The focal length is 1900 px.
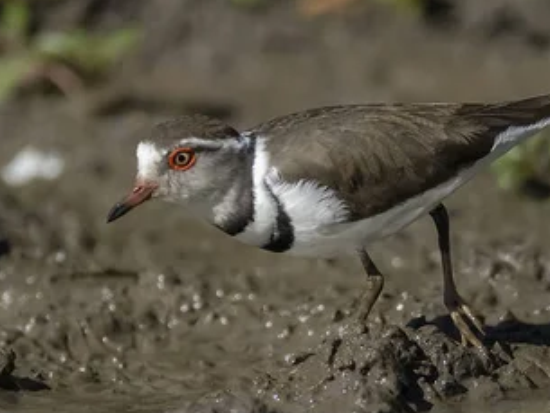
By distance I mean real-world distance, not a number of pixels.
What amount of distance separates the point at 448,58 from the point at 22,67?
107 inches

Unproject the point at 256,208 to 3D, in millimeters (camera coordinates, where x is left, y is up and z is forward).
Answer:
(75, -8, 7914)

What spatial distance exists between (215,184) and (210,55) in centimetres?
410

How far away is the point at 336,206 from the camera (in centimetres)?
783

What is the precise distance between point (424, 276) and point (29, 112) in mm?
3045

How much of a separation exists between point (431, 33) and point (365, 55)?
54 cm

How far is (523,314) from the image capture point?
29.1 feet

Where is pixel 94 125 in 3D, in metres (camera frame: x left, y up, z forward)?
(1.06, 0.48, 11.17)

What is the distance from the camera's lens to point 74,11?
39.9 ft

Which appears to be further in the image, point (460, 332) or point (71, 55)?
point (71, 55)

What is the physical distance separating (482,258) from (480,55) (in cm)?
301

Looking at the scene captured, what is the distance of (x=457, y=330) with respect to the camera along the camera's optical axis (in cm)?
837

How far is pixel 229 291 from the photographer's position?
362 inches

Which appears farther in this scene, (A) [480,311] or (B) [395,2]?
(B) [395,2]

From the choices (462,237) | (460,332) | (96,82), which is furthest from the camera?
(96,82)

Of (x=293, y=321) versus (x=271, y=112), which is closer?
(x=293, y=321)

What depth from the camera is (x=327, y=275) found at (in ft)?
31.1

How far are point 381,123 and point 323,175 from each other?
46cm

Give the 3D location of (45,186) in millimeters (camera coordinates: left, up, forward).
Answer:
(1273, 110, 10552)

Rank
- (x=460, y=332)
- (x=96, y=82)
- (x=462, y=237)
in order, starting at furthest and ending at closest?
(x=96, y=82) → (x=462, y=237) → (x=460, y=332)

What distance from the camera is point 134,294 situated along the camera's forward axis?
918 cm

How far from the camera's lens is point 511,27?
12203mm

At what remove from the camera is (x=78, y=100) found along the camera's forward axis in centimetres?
1132
